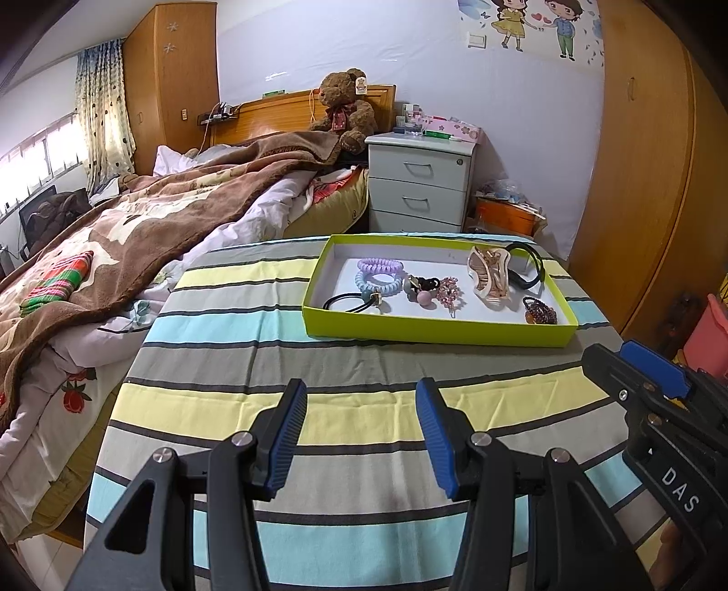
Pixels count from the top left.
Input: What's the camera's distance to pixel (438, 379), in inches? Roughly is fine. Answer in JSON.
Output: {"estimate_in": 9}
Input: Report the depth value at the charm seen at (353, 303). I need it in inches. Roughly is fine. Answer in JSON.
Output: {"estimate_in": 12}
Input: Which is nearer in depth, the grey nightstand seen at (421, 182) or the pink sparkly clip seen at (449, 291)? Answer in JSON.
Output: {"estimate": "pink sparkly clip"}
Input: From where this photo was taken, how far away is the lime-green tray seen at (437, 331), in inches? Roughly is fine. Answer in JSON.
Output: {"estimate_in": 9}
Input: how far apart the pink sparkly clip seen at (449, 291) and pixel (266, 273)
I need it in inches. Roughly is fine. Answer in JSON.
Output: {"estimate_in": 9}
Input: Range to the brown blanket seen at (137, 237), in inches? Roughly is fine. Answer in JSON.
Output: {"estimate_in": 22}
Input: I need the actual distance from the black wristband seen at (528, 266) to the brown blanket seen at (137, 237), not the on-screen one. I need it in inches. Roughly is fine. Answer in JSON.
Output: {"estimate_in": 34}
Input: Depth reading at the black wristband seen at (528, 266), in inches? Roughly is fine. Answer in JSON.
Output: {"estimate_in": 13}
